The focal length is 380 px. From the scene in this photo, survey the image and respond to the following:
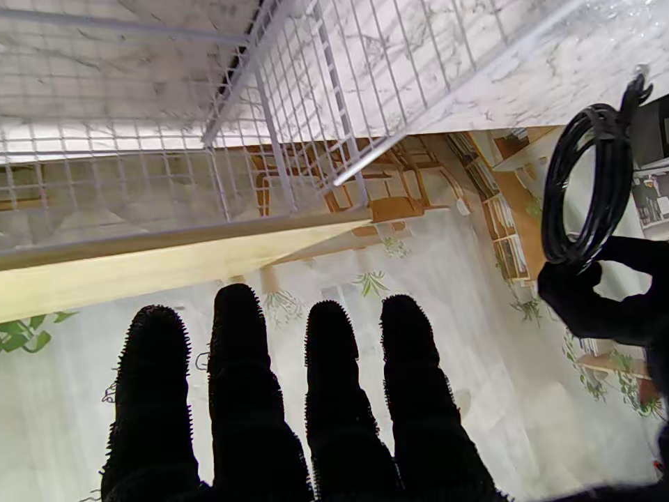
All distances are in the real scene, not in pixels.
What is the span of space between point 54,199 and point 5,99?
1.136 ft

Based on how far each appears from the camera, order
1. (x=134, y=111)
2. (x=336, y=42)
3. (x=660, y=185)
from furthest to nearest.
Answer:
(x=660, y=185) > (x=134, y=111) > (x=336, y=42)

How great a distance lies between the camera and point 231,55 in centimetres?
33.8

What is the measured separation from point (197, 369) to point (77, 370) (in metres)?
0.168

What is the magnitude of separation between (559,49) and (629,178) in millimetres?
292

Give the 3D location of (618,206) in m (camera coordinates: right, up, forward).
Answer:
(0.204, 0.032, 0.263)

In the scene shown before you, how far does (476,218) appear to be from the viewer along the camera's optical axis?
1.025m

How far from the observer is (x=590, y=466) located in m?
0.969

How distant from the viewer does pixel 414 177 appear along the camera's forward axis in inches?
38.72

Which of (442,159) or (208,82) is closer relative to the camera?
(208,82)

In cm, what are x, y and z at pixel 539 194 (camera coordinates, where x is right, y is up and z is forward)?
(67.9, 18.7, 122.6)

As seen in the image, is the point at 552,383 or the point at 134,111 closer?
the point at 134,111

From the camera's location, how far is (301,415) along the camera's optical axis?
0.678 metres

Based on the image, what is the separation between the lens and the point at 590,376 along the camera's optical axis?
3.577 ft

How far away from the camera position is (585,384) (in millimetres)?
1066

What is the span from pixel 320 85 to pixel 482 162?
33.72 inches

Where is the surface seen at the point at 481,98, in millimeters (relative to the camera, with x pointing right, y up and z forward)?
(222, 229, 564)

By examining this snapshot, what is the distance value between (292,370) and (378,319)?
20.6 cm

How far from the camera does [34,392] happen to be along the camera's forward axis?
1.836 feet

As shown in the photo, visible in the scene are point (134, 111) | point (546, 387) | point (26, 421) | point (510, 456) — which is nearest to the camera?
point (134, 111)

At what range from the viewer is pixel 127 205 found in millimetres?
670

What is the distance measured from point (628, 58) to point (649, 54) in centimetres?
3.4

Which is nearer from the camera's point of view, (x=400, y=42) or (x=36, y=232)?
(x=400, y=42)
